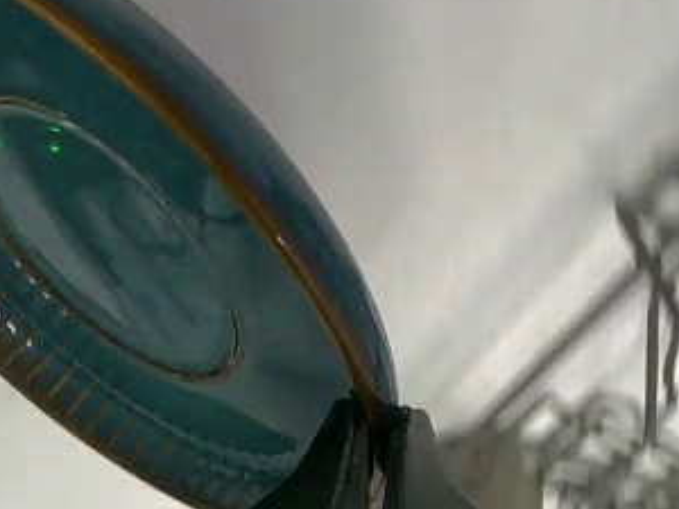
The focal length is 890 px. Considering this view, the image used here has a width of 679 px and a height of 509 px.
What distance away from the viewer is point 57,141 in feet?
0.561

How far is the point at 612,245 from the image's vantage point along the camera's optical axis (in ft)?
0.829

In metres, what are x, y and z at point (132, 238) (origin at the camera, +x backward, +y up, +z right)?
(-0.176, 0.003, -0.040)

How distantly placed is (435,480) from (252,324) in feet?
0.239

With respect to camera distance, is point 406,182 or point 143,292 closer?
point 143,292

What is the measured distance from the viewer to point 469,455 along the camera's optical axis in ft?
0.987

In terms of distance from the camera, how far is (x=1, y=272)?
0.197 meters

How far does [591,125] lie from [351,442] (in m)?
0.135

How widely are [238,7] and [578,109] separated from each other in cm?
8.6

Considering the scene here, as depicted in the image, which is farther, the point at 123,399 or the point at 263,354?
the point at 123,399

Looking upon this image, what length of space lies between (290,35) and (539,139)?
0.069 metres

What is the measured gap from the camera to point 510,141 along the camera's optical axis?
22.4 centimetres

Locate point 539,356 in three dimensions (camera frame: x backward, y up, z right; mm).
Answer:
(-281, -33, 65)

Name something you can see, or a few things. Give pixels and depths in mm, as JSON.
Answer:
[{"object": "teal plate", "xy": [84, 220], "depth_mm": 179}]

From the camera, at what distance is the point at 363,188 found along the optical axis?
22.9 cm

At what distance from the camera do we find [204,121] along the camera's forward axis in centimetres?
12.4

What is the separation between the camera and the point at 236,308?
0.559 feet
